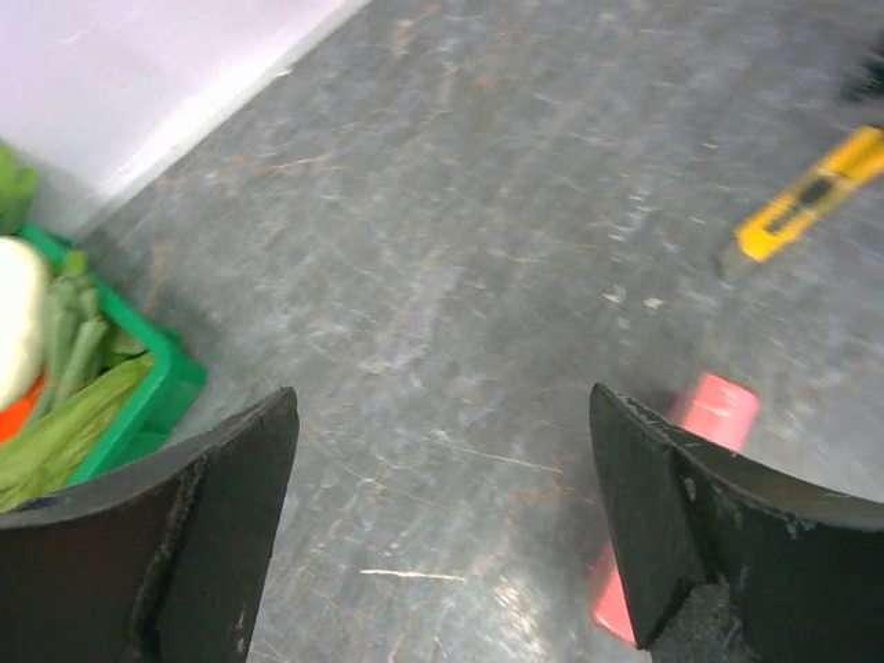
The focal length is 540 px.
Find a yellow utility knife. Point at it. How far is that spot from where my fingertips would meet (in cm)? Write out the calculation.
Where the fingertips would meet: at (441, 403), depth ≈ 14.9 cm
Yellow utility knife: at (854, 162), depth ≈ 33.1 cm
Ahead = object depth - fingertip depth = 33.1 - 14.9 = 18.2 cm
Right of the fingertips ≈ 25.2 cm
Down from the fingertips ≈ -12.5 cm
Distance = sqrt(ahead^2 + right^2 + down^2) = sqrt(18.2^2 + 25.2^2 + (-12.5)^2) = 33.5 cm
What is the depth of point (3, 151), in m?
0.40
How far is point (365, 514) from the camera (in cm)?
35.6
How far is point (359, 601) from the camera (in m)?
0.34
